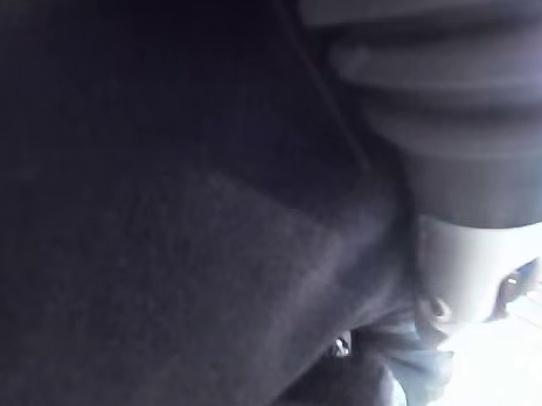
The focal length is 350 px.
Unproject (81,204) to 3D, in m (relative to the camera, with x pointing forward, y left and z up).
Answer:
(0.061, 0.033, 0.000)

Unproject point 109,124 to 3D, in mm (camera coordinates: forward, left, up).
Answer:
(64, 29, 14)

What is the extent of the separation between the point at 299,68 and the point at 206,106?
2.1 cm

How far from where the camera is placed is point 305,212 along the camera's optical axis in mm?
70

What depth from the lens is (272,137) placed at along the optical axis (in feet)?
0.227

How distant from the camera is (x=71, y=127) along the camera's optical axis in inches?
2.46

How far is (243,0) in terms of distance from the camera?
7.0 cm

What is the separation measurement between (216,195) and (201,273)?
0.57 inches

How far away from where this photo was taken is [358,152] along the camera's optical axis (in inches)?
2.83

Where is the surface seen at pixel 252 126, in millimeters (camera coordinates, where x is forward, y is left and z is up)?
(69, 4, 15)

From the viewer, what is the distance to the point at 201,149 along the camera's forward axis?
66 mm

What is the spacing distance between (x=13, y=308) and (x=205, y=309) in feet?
0.096

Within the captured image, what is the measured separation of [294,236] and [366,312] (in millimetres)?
34

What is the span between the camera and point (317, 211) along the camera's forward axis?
0.070 metres

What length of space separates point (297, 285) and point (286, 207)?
1.6 cm

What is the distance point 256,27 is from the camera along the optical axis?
0.233ft

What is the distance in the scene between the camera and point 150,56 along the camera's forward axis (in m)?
0.066

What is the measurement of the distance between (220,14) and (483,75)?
4.9cm
